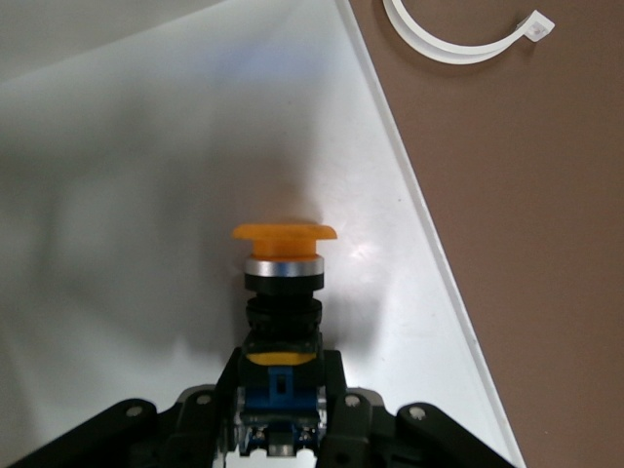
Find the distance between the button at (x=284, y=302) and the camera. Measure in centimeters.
12.6
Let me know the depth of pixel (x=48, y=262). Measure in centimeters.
14.8
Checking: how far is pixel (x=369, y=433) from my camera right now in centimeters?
10.1
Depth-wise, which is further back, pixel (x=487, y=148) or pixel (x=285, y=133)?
pixel (x=487, y=148)
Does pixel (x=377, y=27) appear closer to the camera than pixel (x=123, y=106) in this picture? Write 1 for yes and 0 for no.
0
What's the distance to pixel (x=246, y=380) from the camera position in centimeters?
12.1
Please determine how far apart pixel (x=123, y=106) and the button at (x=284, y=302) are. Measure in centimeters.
10.0
